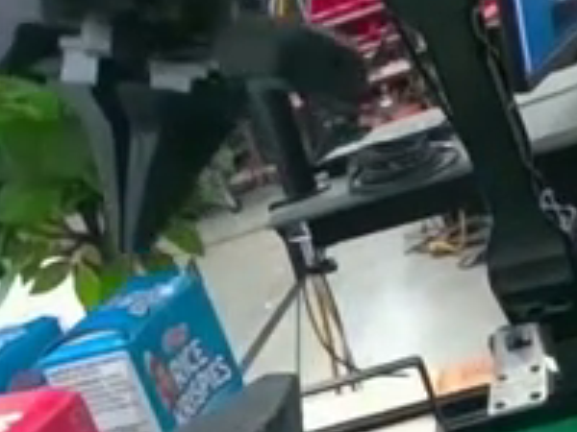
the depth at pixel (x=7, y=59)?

Approximately 44.5 centimetres

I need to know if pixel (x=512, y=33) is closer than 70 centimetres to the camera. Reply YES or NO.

NO

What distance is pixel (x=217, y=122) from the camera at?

Approximately 42.6 centimetres

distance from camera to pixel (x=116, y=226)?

Approximately 42.1 centimetres

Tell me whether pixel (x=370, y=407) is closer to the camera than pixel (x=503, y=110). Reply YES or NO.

NO

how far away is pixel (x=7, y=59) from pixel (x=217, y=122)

Approximately 10.0 centimetres

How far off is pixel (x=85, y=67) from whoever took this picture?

Approximately 41.6 centimetres

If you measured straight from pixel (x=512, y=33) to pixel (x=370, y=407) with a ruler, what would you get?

Approximately 40.6 centimetres

